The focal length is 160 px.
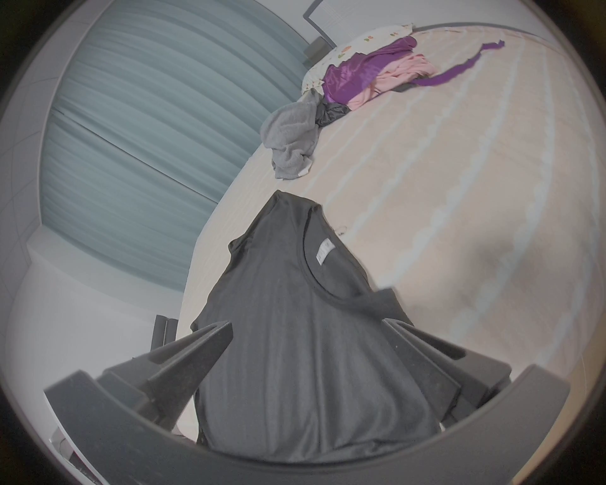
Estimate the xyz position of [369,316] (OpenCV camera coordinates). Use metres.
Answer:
(0.063, 0.070, 0.139)

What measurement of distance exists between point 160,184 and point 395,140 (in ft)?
6.046

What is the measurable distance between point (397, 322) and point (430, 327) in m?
0.061

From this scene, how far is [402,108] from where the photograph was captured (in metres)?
0.210

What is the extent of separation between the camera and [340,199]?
23.7cm

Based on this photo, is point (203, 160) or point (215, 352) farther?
point (203, 160)

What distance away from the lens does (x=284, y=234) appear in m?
0.291

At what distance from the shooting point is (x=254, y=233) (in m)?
0.358

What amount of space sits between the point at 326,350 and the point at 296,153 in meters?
0.347

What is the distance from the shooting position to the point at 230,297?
13.85 inches

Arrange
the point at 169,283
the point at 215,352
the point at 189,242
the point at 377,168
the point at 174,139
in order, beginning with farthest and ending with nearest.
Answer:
1. the point at 169,283
2. the point at 189,242
3. the point at 174,139
4. the point at 377,168
5. the point at 215,352

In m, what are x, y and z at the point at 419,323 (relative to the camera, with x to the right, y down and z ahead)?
(0.098, 0.068, 0.111)

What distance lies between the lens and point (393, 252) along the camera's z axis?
154 mm

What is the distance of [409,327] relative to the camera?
7.1cm

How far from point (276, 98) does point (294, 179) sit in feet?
4.359

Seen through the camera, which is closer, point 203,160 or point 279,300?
point 279,300

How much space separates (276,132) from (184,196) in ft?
4.966

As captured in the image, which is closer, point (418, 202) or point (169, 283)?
point (418, 202)

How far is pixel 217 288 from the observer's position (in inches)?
16.32

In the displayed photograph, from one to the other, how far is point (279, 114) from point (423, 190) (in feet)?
1.331

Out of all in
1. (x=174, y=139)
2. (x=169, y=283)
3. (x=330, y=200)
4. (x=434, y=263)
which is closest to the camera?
(x=434, y=263)

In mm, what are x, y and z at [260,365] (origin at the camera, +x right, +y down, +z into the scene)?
(-63, 184, 206)

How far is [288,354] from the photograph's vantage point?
0.601ft
